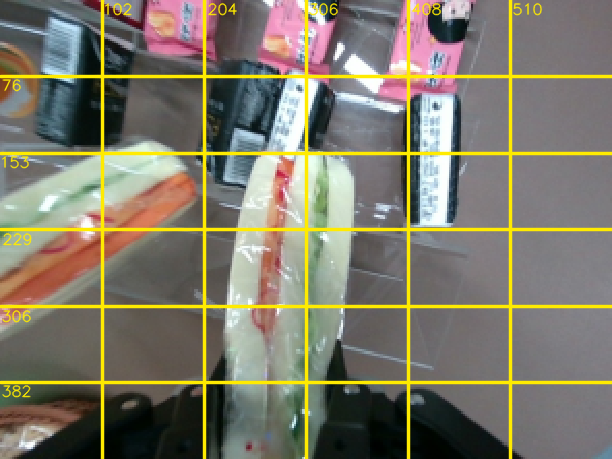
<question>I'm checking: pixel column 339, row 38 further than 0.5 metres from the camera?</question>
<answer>no</answer>
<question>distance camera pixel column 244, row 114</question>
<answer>0.215 metres</answer>
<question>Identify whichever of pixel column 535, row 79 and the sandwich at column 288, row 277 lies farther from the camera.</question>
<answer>pixel column 535, row 79</answer>
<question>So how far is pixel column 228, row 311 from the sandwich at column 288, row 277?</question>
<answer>0.026 metres</answer>
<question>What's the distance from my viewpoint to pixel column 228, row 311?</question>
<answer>0.140 metres</answer>
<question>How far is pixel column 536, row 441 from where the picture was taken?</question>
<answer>0.390 metres</answer>
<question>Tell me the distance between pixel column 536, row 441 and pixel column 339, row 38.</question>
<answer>0.457 metres</answer>
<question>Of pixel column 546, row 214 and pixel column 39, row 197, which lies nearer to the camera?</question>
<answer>pixel column 39, row 197</answer>
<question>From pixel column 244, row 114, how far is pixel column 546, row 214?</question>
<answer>0.294 metres</answer>
